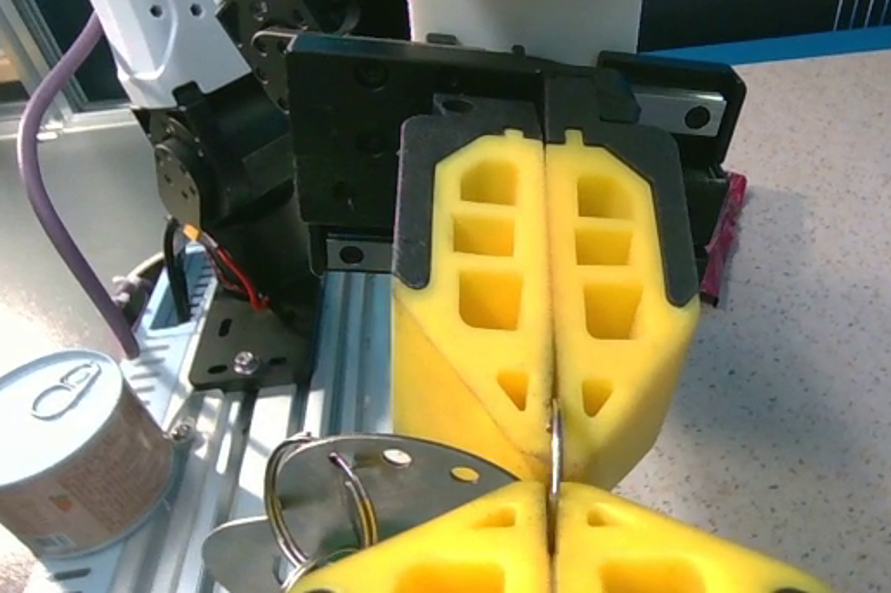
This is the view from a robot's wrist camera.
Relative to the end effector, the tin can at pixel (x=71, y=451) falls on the left.
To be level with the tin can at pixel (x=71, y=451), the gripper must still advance 15.4 centimetres.
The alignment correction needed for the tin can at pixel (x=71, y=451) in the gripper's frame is 20.3 centimetres to the left and 12.6 centimetres down.
